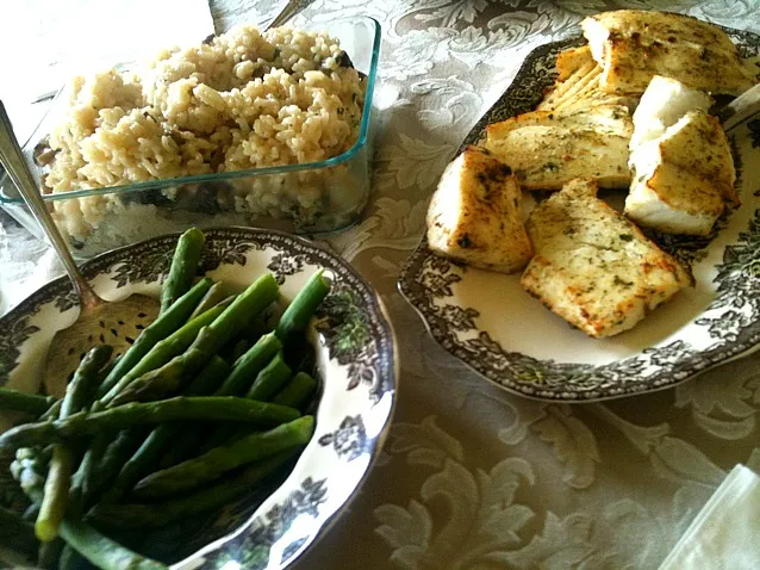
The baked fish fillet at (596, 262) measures 8.5 cm across.
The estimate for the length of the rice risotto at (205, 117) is 20.5 cm.
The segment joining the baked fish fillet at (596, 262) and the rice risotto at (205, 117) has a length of 26.2 cm.
